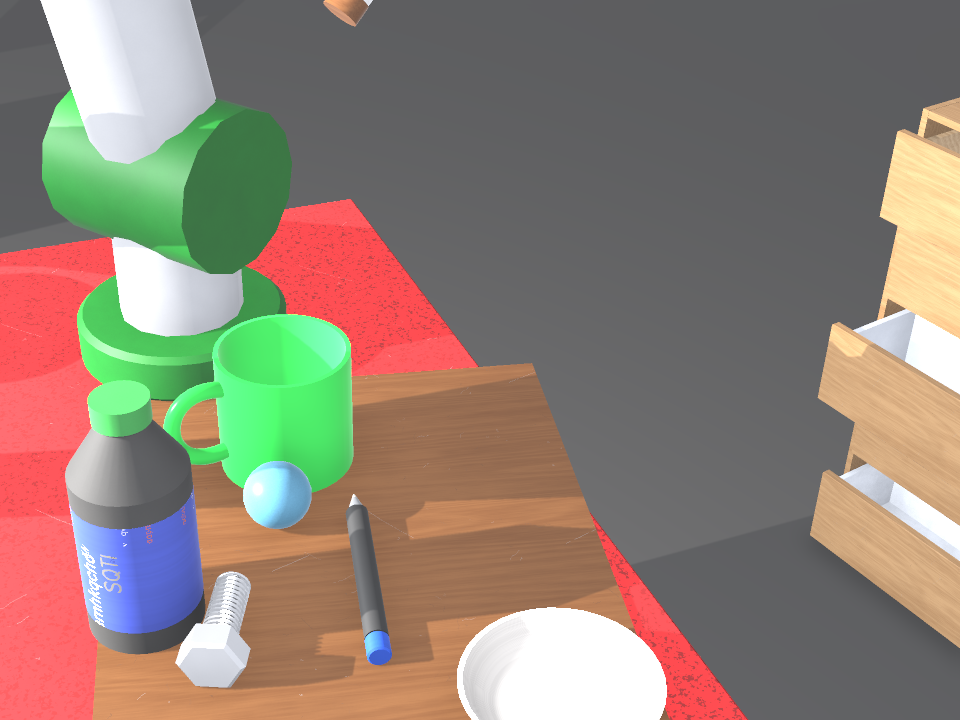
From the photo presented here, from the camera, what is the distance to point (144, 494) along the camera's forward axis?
68.0cm

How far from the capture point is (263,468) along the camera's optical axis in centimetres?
80.6

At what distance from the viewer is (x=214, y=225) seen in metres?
0.872

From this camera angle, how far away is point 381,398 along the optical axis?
3.074ft

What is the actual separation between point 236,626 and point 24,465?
0.226 meters

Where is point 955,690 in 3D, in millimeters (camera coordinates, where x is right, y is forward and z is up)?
(600, 1752, -417)

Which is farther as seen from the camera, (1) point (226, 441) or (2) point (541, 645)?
(1) point (226, 441)

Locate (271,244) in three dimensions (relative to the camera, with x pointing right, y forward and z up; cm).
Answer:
(-16.8, 112.1, 9.3)

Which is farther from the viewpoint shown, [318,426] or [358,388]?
[358,388]

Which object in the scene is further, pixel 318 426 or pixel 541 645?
pixel 318 426

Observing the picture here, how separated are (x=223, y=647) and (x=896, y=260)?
129.0 cm

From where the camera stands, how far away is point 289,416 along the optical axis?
32.04 inches

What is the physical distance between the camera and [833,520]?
1933mm

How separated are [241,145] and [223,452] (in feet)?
0.632

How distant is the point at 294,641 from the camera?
0.743 meters

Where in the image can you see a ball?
(277, 494)

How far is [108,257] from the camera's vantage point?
109.4 centimetres

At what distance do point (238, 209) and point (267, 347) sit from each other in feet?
0.299

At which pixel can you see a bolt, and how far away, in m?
(218,636), 0.700 m
